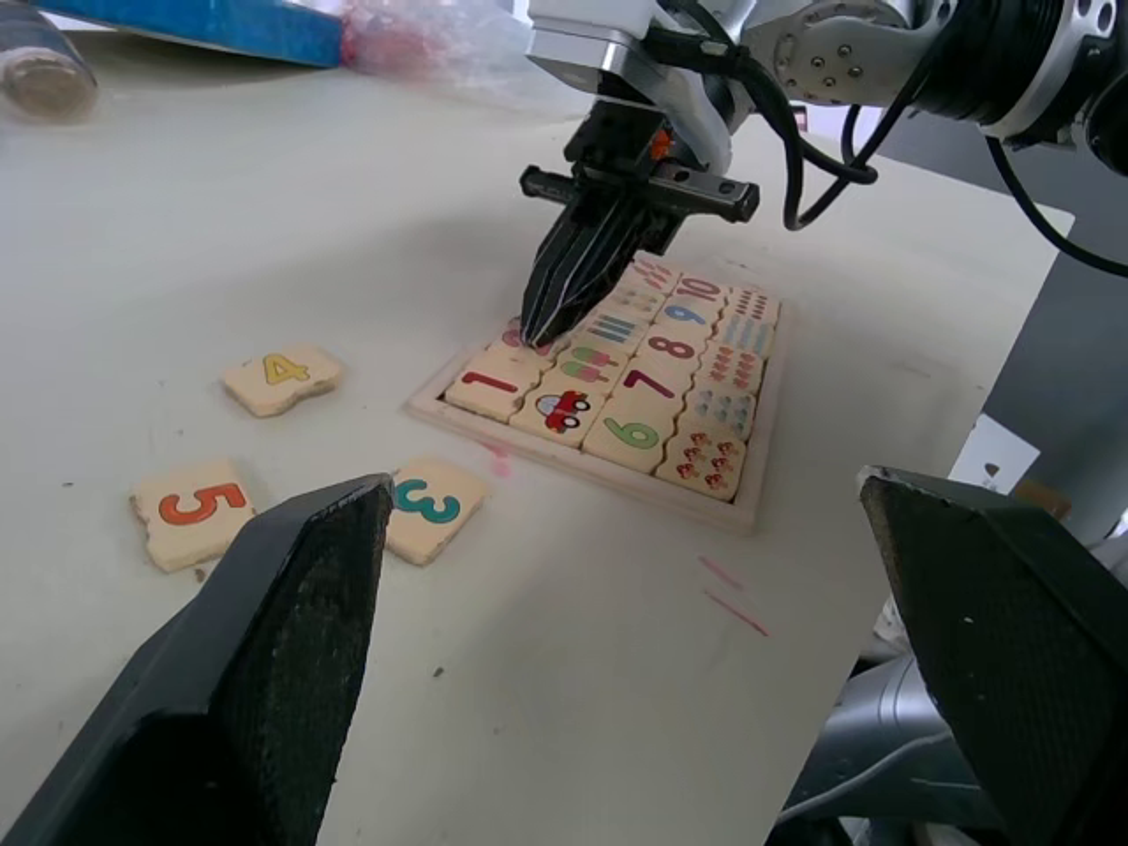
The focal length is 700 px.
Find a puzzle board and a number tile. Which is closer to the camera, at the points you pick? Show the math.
Puzzle board: at (653, 404), depth: about 27.4 cm
Number tile: at (272, 383), depth: about 24.5 cm
Compare the depths: 24.5 < 27.4
Answer: number tile
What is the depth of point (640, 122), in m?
0.26
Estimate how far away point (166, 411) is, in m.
0.23
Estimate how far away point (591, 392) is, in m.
0.27
